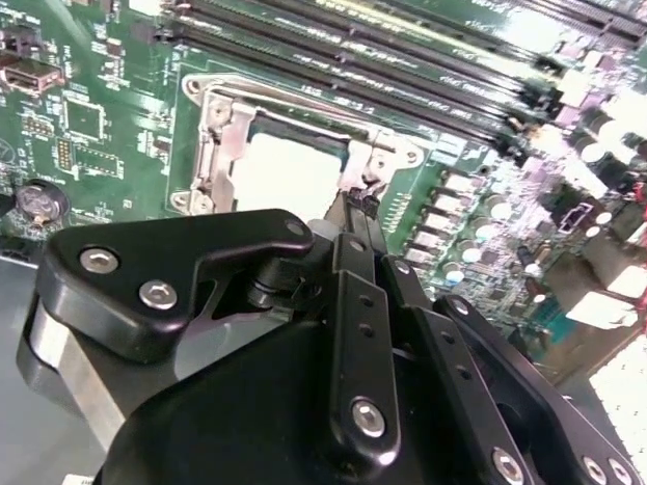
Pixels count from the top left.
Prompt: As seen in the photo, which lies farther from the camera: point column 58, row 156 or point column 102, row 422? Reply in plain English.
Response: Point column 58, row 156 is further.

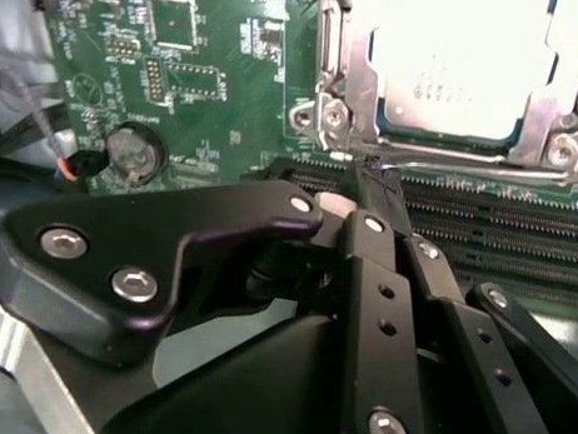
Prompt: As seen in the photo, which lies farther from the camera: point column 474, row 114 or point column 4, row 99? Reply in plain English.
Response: Point column 4, row 99 is further.

